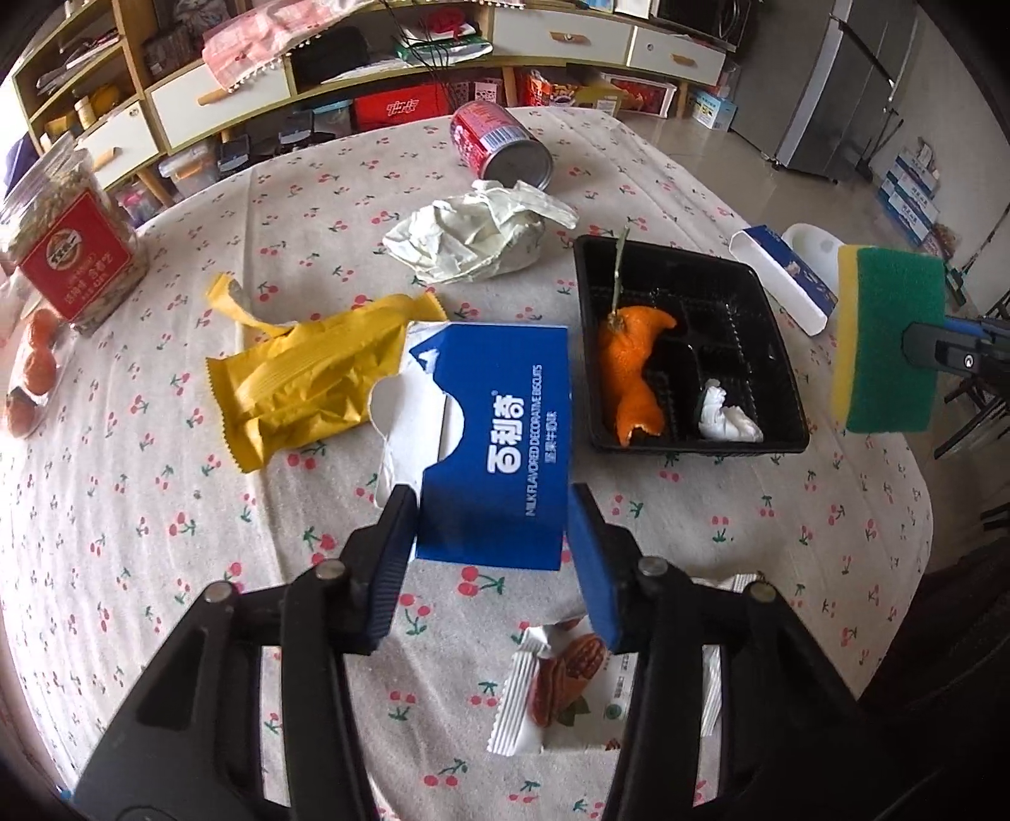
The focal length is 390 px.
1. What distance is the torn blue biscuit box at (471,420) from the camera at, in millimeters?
132
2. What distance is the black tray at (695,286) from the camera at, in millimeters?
196
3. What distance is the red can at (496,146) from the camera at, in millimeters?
204
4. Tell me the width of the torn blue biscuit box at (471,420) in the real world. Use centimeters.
6.6
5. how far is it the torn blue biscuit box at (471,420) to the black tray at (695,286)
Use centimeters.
15.9
